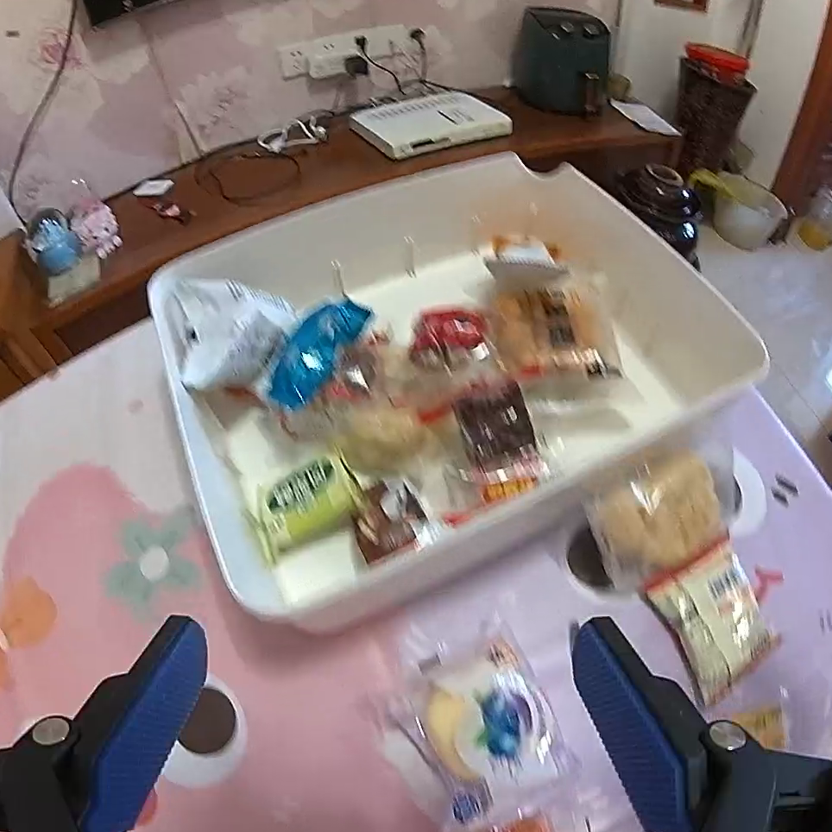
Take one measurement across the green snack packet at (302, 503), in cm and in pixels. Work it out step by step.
Real span: about 4.0 cm
Edges: (287, 474), (320, 536)
Apparent span = sqrt((320 - 287)^2 + (536 - 474)^2) = 70 px
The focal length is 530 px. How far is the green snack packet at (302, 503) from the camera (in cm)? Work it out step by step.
Distance = focal length * real span / apparent span = 530 * 4.0 / 70 = 30.3 cm
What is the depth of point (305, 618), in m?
0.221
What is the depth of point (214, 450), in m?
0.285
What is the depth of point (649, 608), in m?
0.266
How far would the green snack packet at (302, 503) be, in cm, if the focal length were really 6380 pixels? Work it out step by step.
Distance = focal length * real span / apparent span = 6380 * 4.0 / 70 = 364.6 cm
